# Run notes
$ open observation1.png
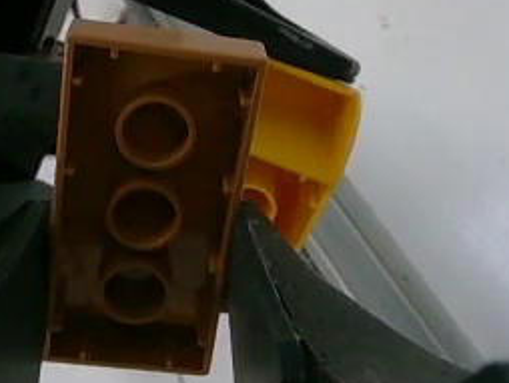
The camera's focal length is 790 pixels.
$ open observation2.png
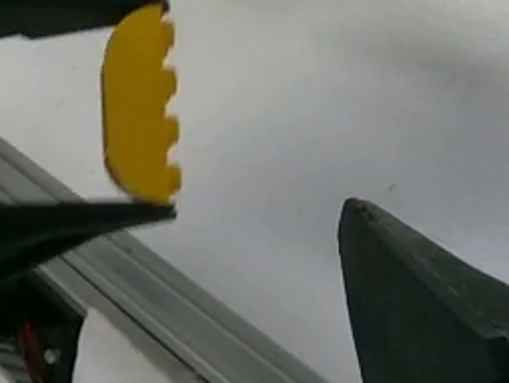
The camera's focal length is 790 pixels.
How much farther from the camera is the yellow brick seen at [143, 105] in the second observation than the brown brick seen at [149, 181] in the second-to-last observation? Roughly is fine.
5 inches
